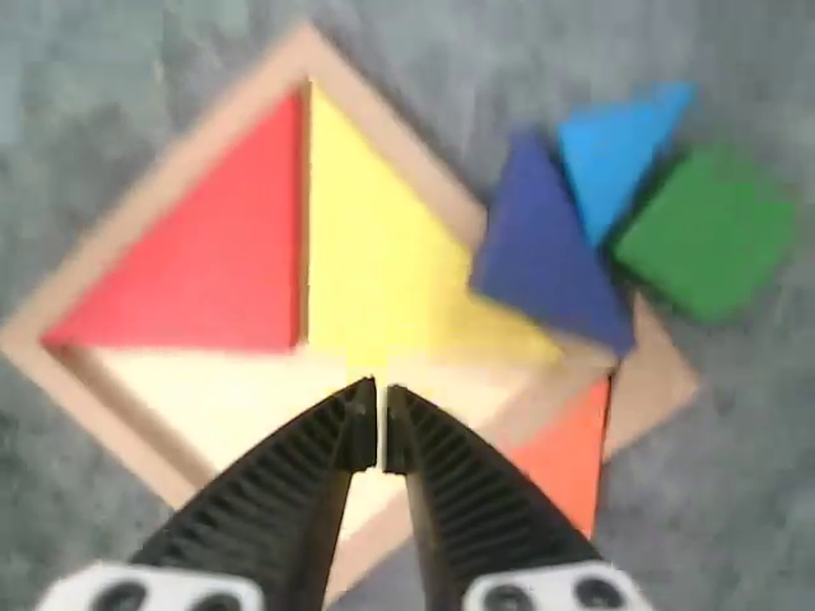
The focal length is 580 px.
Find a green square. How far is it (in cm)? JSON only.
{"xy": [708, 228], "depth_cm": 14.6}
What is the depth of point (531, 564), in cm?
8.0
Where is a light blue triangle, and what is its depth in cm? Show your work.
Position in the image: (618, 134)
Opposite edges: (567, 120), (648, 170)
Span in pixels = sqrt((648 - 567)**2 + (170 - 120)**2) = 95 px
Physical span ~ 2.3 cm
Depth = focal length * physical span / span in pixels = 580 * 2.3 / 95 = 14.0 cm
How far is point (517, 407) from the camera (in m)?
0.162
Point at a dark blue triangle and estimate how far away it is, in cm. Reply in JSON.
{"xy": [548, 255], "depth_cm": 14.7}
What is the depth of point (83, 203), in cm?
16.3
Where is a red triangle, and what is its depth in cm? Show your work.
Position in the image: (204, 255)
Opposite edges: (168, 214), (297, 340)
Span in pixels = sqrt((297 - 168)**2 + (340 - 214)**2) = 180 px
Physical span ~ 4.8 cm
Depth = focal length * physical span / span in pixels = 580 * 4.8 / 180 = 15.5 cm
